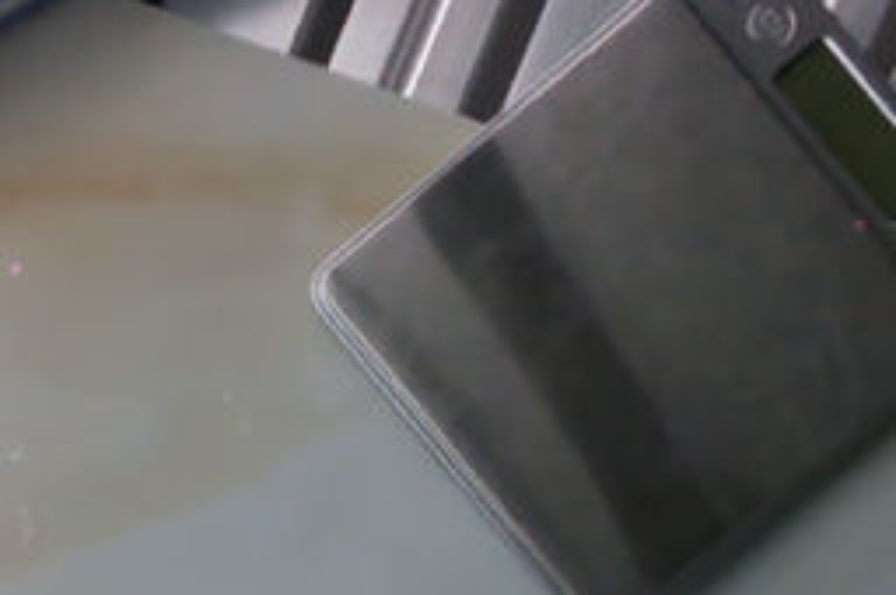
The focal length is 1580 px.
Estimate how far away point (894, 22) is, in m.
0.358
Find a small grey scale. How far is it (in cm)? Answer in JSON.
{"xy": [687, 281], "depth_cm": 34.3}
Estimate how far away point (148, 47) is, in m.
0.359
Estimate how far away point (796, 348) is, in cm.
34.3
